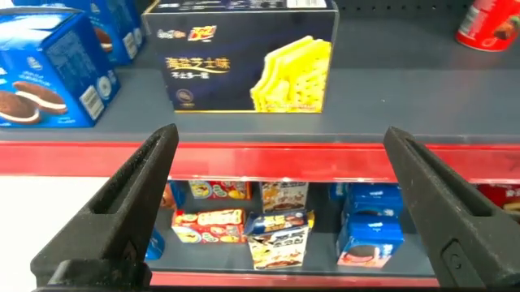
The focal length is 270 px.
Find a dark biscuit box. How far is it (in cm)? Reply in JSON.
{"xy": [243, 53], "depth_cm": 23.8}
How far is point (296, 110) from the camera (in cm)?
27.8
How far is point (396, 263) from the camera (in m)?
0.589
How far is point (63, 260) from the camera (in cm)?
6.3
